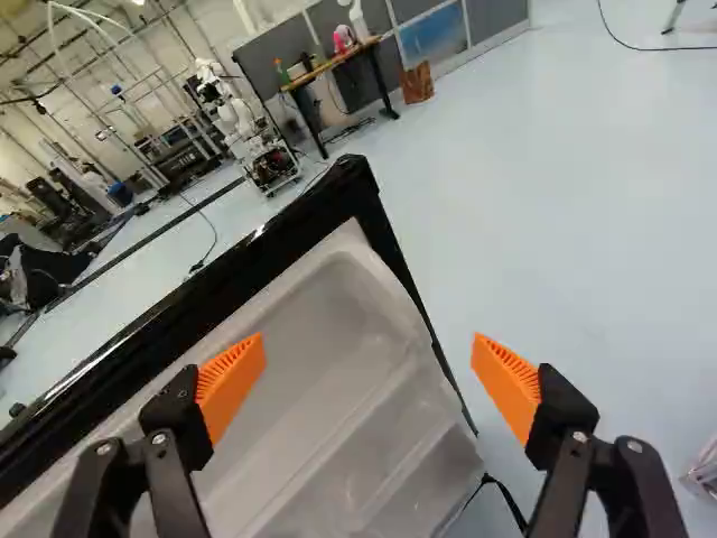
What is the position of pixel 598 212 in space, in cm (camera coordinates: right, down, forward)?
(96.9, -28.8, 112.2)

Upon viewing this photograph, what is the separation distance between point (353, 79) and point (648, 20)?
9.297 feet

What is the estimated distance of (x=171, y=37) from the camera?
5.198 m

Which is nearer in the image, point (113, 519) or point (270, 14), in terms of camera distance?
point (113, 519)

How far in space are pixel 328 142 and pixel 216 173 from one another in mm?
2598

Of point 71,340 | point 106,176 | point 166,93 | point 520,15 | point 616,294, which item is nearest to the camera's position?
point 616,294

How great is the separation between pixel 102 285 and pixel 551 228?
4.321 meters

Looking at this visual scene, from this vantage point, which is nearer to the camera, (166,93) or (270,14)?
(270,14)

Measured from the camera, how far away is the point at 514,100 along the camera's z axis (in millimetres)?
2142

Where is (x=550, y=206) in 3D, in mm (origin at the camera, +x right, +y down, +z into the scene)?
(845, -344, 1246)

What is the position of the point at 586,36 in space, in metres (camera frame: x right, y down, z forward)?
(2.123, -2.394, 2.515)

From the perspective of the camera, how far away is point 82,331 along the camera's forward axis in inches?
93.85

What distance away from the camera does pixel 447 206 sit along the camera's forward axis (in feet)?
5.088

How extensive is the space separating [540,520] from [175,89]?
23.951ft

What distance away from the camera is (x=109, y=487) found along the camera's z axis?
3.49 inches

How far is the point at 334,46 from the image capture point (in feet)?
9.100

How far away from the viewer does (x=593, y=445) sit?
0.102 meters

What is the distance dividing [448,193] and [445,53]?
2695 mm

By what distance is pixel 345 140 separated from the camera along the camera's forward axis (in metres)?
3.106

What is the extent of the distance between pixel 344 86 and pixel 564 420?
3706 mm

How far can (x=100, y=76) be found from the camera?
200.40 inches

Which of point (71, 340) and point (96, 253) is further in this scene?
point (96, 253)

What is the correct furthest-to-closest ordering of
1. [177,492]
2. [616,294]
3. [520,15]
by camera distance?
1. [520,15]
2. [616,294]
3. [177,492]
